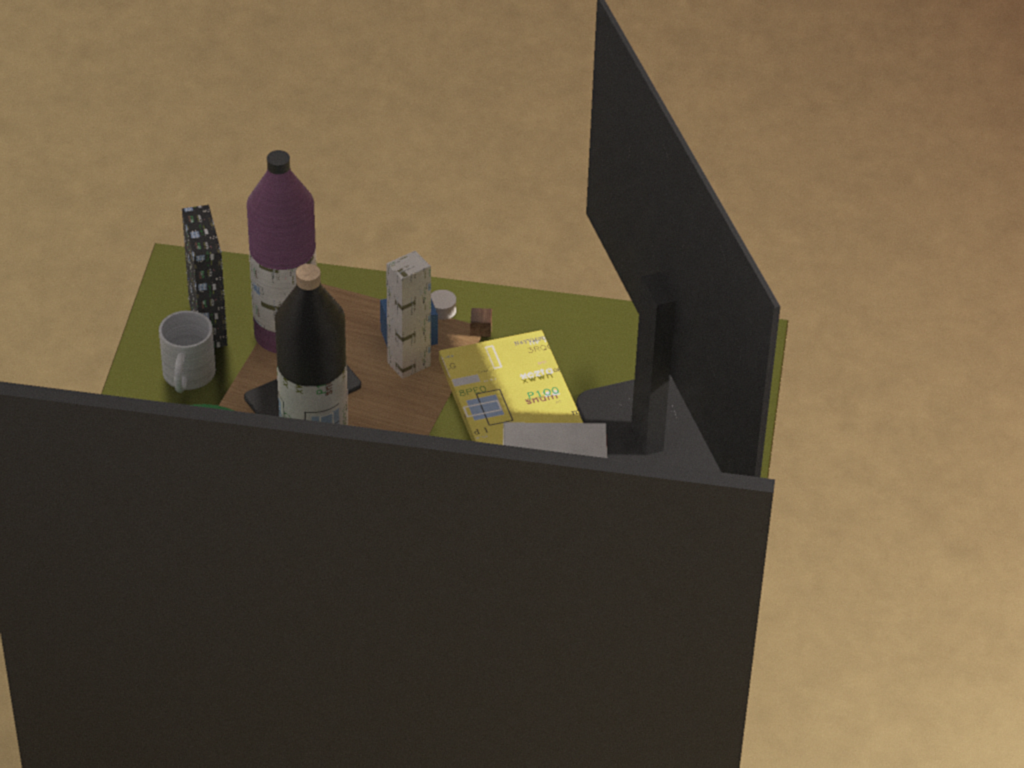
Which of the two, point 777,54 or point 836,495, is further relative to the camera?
point 777,54

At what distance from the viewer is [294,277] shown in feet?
12.69

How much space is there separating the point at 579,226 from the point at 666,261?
166.0 centimetres

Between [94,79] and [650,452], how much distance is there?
2101 mm

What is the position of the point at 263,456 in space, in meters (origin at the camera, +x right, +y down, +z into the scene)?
(-0.277, 0.081, 3.285)

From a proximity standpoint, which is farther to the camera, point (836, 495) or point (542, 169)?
point (542, 169)

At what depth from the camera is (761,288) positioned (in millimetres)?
3332

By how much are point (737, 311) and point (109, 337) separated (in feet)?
6.26

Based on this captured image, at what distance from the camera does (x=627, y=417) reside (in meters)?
3.88

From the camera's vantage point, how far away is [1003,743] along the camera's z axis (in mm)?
4498

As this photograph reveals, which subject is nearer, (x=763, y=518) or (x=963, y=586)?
(x=763, y=518)

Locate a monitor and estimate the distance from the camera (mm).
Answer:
(673, 284), 3647 mm

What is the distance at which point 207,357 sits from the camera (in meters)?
3.89

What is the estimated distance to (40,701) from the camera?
366.8 cm

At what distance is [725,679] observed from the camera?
343.3cm

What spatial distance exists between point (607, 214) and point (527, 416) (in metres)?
0.28

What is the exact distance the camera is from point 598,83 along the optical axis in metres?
3.77

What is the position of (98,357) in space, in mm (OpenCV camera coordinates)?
(-709, -45, 5047)
